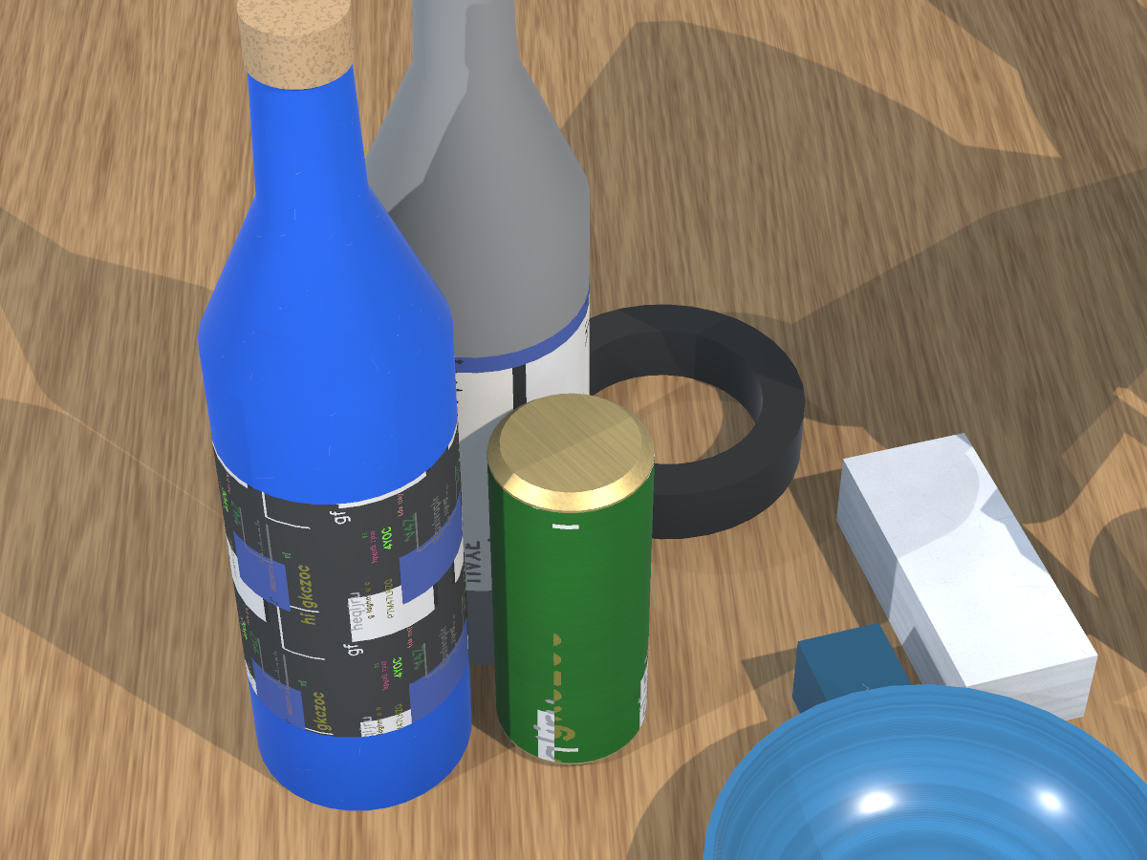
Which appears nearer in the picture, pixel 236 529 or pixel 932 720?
pixel 236 529

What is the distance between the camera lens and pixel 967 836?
2.595 ft

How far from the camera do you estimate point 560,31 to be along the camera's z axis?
3.741 ft

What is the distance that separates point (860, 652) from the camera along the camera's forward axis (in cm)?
81.6

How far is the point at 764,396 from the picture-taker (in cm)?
91.9

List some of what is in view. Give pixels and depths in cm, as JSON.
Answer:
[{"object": "block", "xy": [963, 576], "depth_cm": 83.8}]

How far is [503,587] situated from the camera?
76.8cm

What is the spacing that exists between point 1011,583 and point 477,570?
190 mm

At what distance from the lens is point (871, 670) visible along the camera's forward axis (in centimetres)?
81.0

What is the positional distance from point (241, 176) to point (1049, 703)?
0.446 meters

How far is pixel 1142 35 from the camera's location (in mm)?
1137

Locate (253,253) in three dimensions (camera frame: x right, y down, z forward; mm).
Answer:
(-90, -50, 666)

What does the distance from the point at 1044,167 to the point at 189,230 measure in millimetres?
383

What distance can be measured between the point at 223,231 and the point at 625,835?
0.366m

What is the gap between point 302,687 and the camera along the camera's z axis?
30.04 inches

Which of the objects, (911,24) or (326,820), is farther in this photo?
(911,24)

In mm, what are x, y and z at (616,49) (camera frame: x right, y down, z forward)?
(20, -183, 1129)
